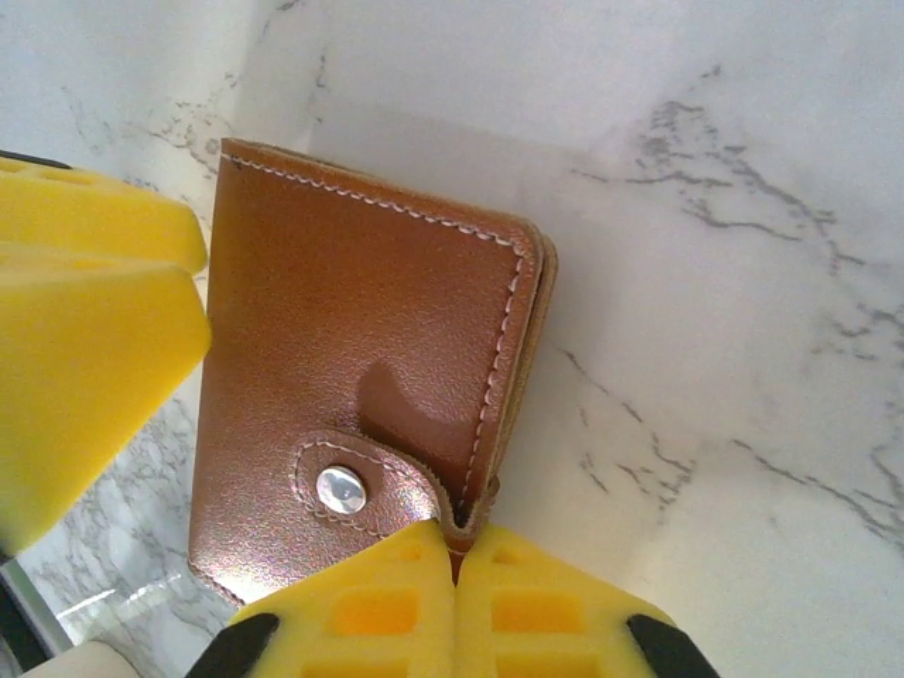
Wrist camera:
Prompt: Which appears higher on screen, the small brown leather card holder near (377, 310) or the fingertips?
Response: The small brown leather card holder near (377, 310)

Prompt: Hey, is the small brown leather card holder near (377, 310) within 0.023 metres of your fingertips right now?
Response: No

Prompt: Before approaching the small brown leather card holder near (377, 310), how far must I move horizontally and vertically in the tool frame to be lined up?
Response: Left: 0.012 metres, then up: 0.040 metres

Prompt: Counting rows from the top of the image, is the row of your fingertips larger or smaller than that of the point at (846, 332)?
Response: Larger

